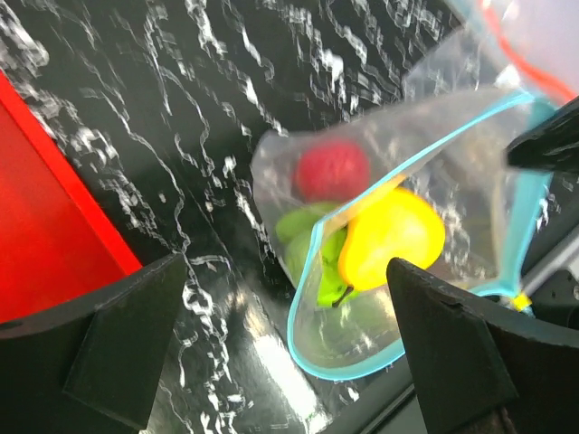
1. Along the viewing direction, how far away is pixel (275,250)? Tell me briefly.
The camera is 38.7 centimeters from pixel (275,250).
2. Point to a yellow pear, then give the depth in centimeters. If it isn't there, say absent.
(393,238), 25.5 centimeters
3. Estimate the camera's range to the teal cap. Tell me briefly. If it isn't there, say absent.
absent
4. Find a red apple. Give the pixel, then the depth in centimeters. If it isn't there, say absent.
(331,169), 38.1 centimeters
